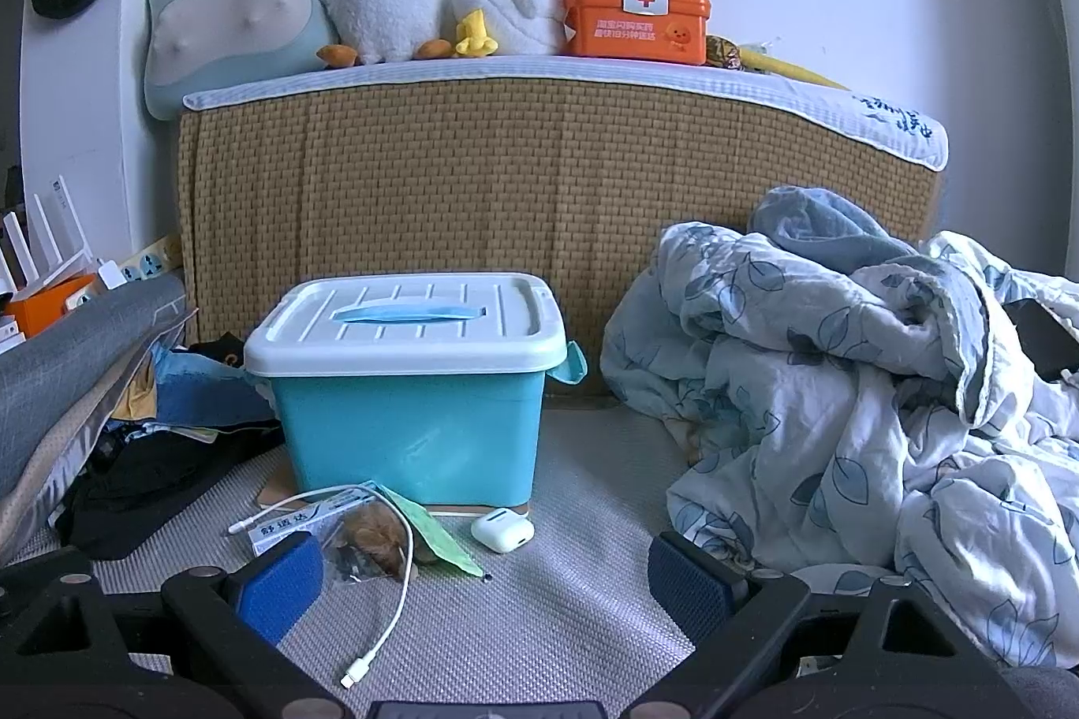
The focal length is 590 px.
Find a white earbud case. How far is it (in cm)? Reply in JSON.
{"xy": [503, 529], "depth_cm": 46.6}
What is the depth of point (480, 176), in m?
0.705
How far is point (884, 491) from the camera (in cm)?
33.0
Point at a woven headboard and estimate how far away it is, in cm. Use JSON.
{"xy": [546, 210], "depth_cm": 71.4}
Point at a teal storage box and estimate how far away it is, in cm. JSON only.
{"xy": [408, 415], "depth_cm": 46.8}
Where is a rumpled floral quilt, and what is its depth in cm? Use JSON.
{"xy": [878, 399], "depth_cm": 37.2}
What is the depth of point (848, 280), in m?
0.387
